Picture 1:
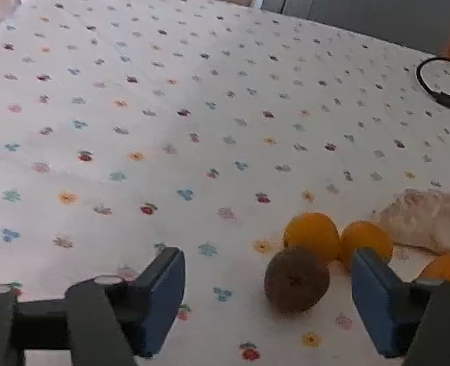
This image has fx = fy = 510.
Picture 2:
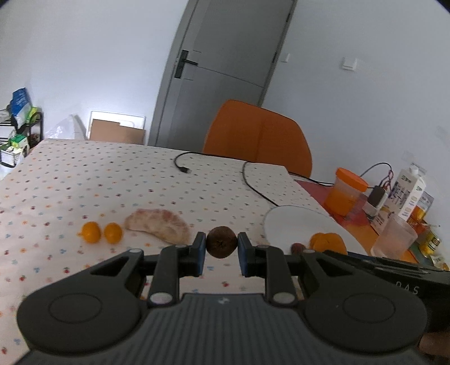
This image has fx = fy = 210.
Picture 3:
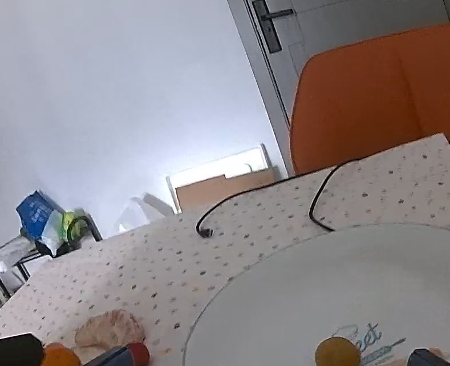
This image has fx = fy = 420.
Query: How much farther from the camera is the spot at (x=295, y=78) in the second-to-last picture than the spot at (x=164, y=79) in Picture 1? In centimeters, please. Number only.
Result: 104.7
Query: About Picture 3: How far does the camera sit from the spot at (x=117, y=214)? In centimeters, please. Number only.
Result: 209.2
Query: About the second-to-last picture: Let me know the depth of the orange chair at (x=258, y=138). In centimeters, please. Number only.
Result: 82.4
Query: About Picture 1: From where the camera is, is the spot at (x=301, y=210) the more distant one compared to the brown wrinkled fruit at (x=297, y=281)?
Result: yes
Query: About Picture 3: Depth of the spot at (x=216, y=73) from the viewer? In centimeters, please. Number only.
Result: 178.9
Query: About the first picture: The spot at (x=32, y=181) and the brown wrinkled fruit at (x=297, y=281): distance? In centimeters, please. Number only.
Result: 12.7
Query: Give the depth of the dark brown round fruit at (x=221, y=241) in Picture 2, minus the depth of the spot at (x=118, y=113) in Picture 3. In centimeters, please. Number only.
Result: -178.2
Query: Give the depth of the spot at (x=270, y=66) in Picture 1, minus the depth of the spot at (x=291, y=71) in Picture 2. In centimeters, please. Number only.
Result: -103.2
